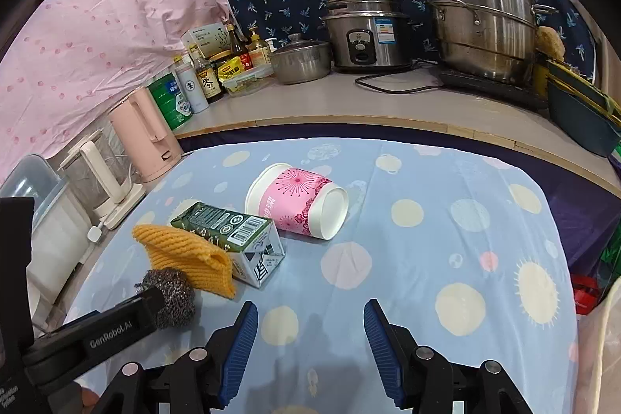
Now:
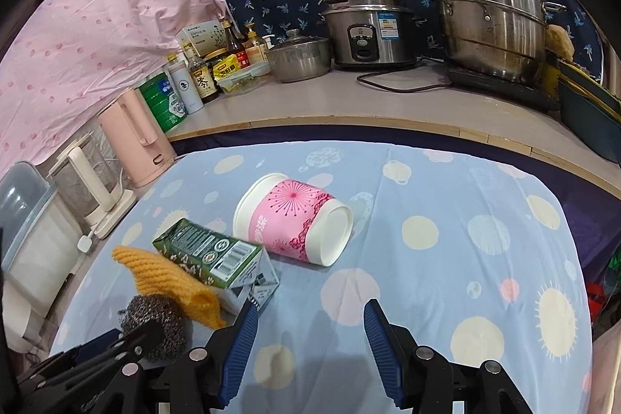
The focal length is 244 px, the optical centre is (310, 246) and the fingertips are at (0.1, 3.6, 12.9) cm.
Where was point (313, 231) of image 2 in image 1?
[315, 208]
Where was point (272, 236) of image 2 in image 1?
[279, 213]
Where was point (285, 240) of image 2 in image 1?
[290, 216]
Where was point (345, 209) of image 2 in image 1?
[342, 190]
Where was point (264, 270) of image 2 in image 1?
[273, 242]
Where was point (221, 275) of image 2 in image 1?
[237, 241]
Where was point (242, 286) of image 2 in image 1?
[254, 252]
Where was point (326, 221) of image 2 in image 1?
[326, 200]
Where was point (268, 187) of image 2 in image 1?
[275, 174]
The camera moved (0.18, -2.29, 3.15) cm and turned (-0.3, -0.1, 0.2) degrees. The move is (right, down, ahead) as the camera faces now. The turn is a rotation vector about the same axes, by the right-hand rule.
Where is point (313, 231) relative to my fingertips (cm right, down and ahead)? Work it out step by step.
Match in image 1: (315, 208)
Lens distortion: small
With the camera's turn undone = (315, 208) rotated by (0.3, 0.1, -0.2) degrees = (315, 207)
Disparity in y = 207 - 231 = -24 px
Pixels from centre = 207 - 246 = -39 px
Depth = (focal length · move down - pixels from centre · move ahead) / disparity = (244 · (-2.29) - (-39) · 3.15) / (-24) = (-558.76 - (-122.85)) / (-24) = -435.91 / (-24) = 18.2 cm
Right of the camera = (x - centre x) · depth / focal length = (313 - 310) · 18.2 / 244 = 0.2 cm
Down from the camera = (y - centre y) · depth / focal length = (231 - 246) · 18.2 / 244 = -1.1 cm
From the fingertips = (right, down, depth) - fingertips = (0.2, -1.1, 18.2) - (0.1, 3.6, 12.9) = (0.1, -4.7, 5.3) cm
Between the fingers? no
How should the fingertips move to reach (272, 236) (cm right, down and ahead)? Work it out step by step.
Match in image 1: (279, 213)
Lens distortion: small
With the camera's turn undone = (279, 213) rotated by (0.3, 0.1, -0.2) degrees = (279, 212)
Disparity in y = 212 - 236 = -24 px
Pixels from centre = 212 - 246 = -34 px
Depth = (focal length · move down - pixels from centre · move ahead) / disparity = (244 · (-2.29) - (-34) · 3.15) / (-24) = (-558.76 - (-107.1)) / (-24) = -451.66 / (-24) = 18.8 cm
Right of the camera = (x - centre x) · depth / focal length = (272 - 310) · 18.8 / 244 = -2.9 cm
Down from the camera = (y - centre y) · depth / focal length = (236 - 246) · 18.8 / 244 = -0.8 cm
From the fingertips = (right, down, depth) - fingertips = (-2.9, -0.8, 18.8) - (0.1, 3.6, 12.9) = (-3.0, -4.4, 5.9) cm
Between the fingers? no
